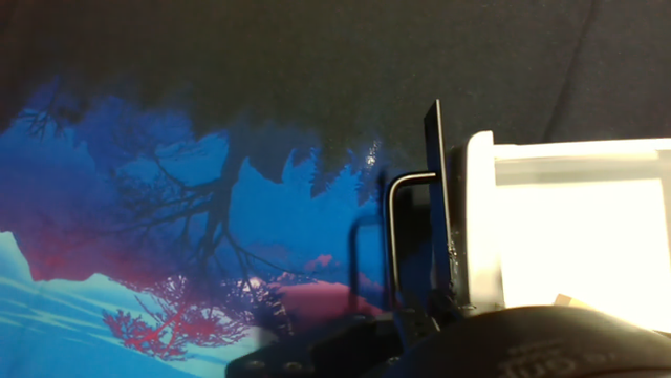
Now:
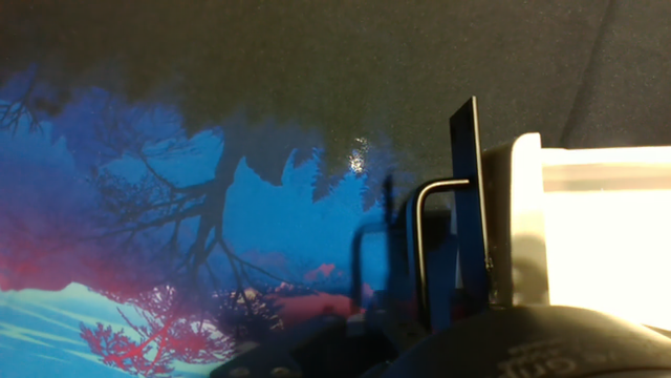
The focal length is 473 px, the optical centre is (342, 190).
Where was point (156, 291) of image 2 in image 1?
[170, 280]
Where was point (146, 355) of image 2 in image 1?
[161, 339]
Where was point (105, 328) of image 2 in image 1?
[125, 314]
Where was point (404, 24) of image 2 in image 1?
[394, 30]
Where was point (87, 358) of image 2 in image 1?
[109, 341]
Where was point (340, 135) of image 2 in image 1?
[335, 136]
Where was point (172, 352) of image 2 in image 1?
[185, 336]
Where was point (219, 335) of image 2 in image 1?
[227, 320]
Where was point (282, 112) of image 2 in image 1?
[282, 115]
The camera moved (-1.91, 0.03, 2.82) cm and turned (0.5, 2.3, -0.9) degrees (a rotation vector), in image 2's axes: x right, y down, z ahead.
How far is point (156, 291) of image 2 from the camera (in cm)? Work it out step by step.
In image 1: (170, 280)
Lens distortion: small
Without the rotation = (170, 280) rotated by (-0.5, -2.3, 0.9) degrees = (146, 283)
Parallax in x = 146 - 156 = -10 px
Pixels from centre = 146 - 342 = -196 px
Depth = (focal length × move right - pixels from centre × move ahead) / parallax = (473 × (-1.91) - (-196) × 2.82) / (-10) = (-903.43 - (-552.72)) / (-10) = -350.71 / (-10) = 35.1 cm
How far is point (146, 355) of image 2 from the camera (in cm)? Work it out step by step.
In image 1: (161, 339)
Lens distortion: small
Without the rotation = (161, 339) rotated by (-0.5, -2.3, 0.9) degrees = (136, 343)
Parallax in y = 343 - 355 = -12 px
Pixels from centre = 343 - 190 = 153 px
Depth = (focal length × move down - pixels from centre × move ahead) / parallax = (473 × 0.03 - 153 × 2.82) / (-12) = (14.19 - 431.46) / (-12) = -417.27 / (-12) = 34.8 cm
